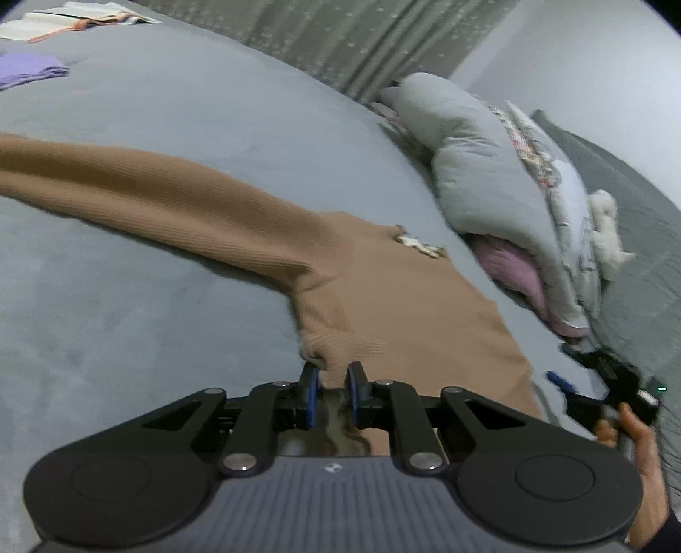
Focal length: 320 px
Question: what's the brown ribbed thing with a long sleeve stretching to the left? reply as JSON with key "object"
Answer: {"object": "long-sleeved top"}

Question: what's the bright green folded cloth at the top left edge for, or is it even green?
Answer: Not green, it's purple; use isn't clear.

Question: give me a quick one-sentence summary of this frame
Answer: A black gripper is at a garment laid out on a bed, with pillows piled behind it and a hand holding another black device at the right.

Question: What depth does the camera see the surface at (192, 100) at? Use inches.
Answer: 13.5

Question: Is the surface at (152, 175) located more distant from the camera compared to the surface at (137, 72)?
Answer: no

Question: between the grey bed at (192, 106) and the point at (481, 170) which is further from camera
Answer: point at (481, 170)

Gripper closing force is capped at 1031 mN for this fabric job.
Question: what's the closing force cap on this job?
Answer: 1031 mN

Question: Length of the straight line joining the point at (481, 170) and the grey bed at (192, 106)? Use inches.
Answer: 23.2

